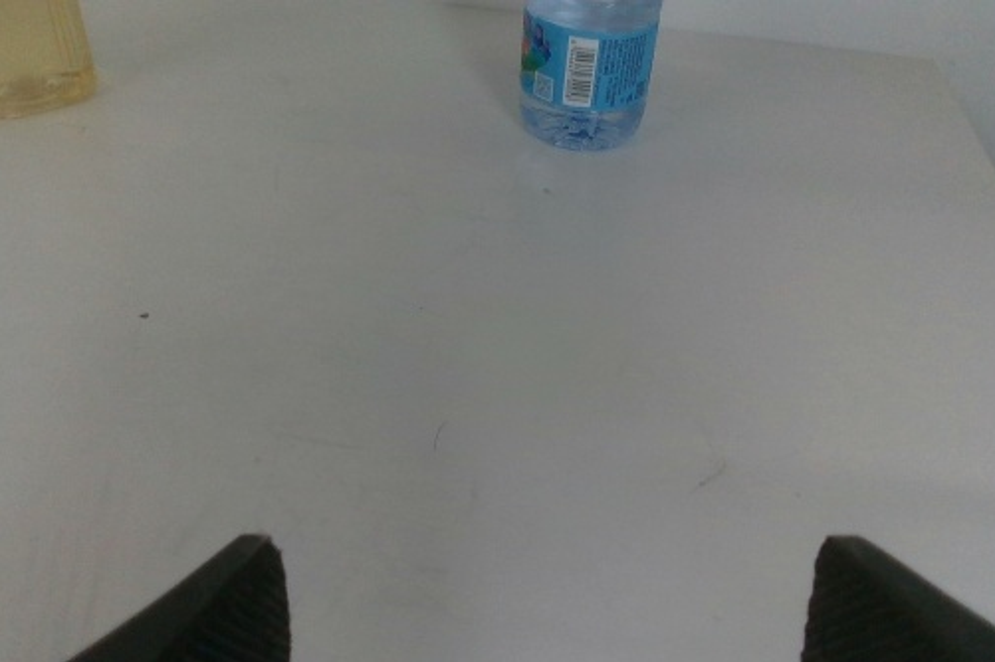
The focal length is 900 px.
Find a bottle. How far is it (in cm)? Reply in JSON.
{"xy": [587, 36], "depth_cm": 43.0}
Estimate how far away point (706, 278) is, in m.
0.39
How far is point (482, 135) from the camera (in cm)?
47.1
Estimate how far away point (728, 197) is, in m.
0.44
